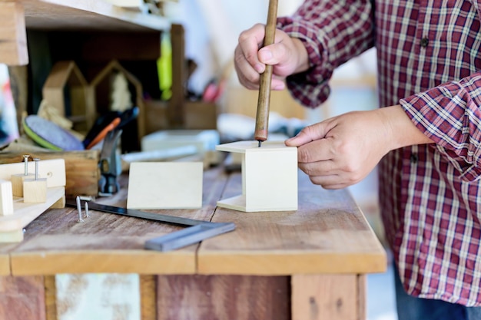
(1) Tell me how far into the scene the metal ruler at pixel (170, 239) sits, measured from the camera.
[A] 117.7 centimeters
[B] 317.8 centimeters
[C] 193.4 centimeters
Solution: [A]
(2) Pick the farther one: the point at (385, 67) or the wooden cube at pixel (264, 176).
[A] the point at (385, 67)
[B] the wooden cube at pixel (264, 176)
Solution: [A]
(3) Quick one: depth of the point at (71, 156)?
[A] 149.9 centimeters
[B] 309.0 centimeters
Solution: [A]
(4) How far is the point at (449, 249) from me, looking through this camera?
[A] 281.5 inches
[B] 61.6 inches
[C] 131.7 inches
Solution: [B]
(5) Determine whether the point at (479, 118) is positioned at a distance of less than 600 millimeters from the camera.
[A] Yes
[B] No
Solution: [B]
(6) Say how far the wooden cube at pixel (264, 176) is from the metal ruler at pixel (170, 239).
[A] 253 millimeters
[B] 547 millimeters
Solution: [A]
